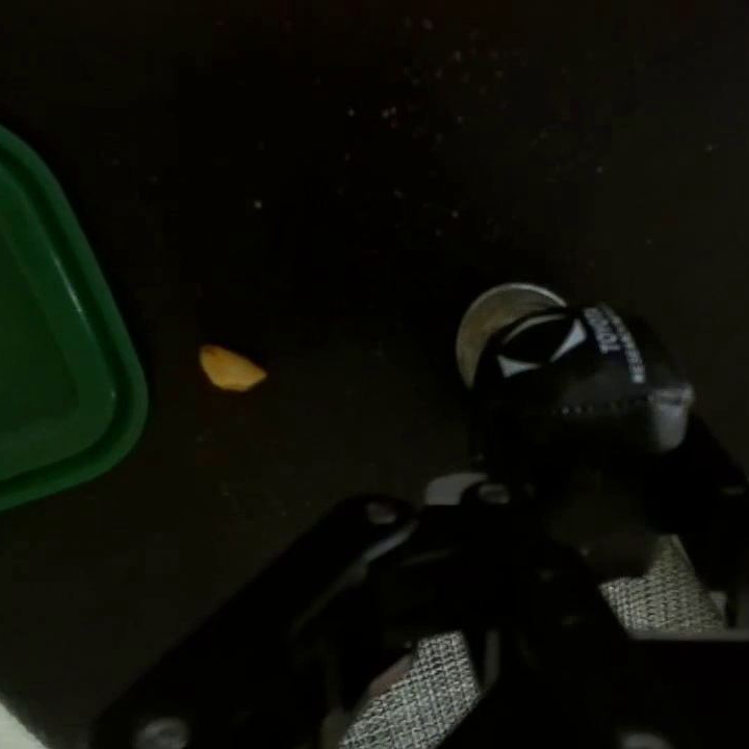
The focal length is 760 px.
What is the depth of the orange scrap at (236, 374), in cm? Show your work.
Physical span ≈ 1.5 cm
Edges: (198, 358), (259, 384)
Apparent span = √((259 - 198)² + (384 - 358)²) = 66 px
Distance = focal length × physical span / apparent span = 760 × 1.5 / 66 = 17.3 cm
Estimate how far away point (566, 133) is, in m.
0.188
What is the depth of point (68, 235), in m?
0.168
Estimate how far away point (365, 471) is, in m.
0.207
